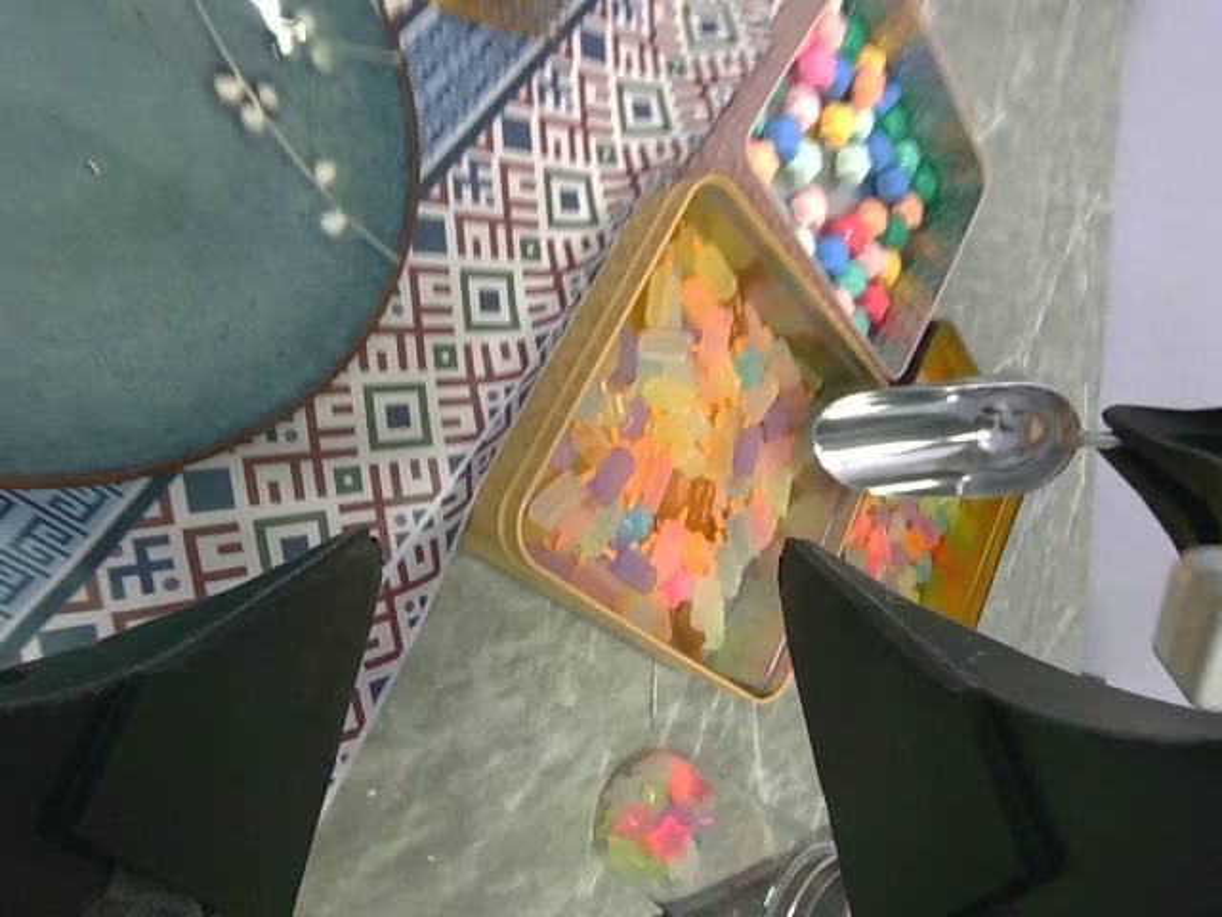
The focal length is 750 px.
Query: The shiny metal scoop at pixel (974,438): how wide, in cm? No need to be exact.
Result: about 5cm
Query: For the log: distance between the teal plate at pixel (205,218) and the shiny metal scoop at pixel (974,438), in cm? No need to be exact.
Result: about 33cm
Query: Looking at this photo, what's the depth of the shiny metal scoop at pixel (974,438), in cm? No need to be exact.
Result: about 35cm
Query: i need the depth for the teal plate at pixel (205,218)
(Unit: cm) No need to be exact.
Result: about 23cm
